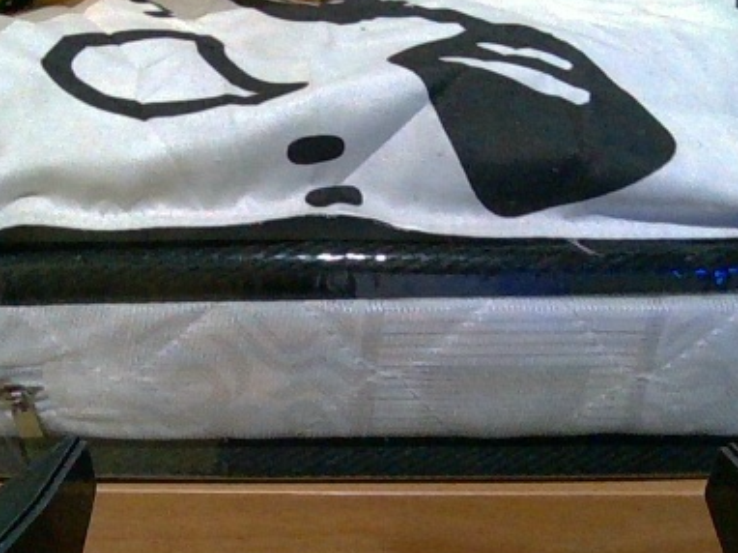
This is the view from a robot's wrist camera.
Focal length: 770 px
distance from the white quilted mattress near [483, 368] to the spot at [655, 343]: 52 mm.
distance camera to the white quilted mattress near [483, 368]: 232 mm.
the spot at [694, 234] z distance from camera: 227 mm.
